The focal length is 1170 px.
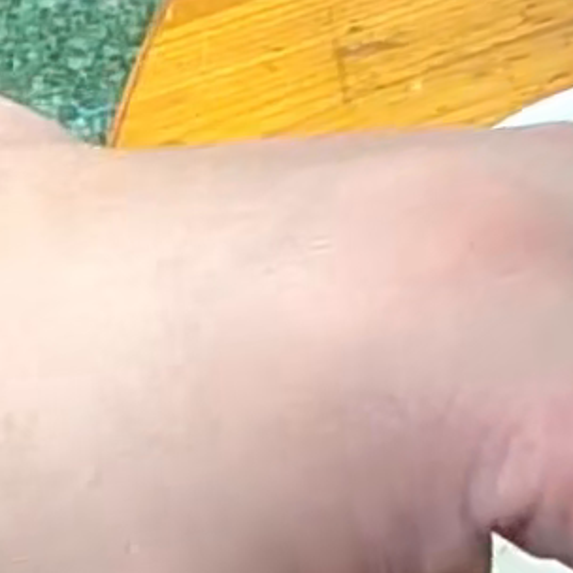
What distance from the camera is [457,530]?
0.11 m

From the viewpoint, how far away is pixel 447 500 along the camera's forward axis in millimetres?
106

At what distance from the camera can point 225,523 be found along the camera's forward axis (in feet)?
0.38

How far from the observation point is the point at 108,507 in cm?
12.1

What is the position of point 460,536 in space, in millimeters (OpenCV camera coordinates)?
(16, 23, 107)

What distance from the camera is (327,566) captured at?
0.11 meters

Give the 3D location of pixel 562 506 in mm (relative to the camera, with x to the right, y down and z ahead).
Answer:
(24, 19, 102)

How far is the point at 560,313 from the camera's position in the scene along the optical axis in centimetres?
10.3

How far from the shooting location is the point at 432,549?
4.27 inches

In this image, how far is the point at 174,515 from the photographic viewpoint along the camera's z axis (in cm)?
11.7

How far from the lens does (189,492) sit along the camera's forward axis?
0.379 feet

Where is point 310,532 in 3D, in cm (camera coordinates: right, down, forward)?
(0.2, 2.3, 11.1)
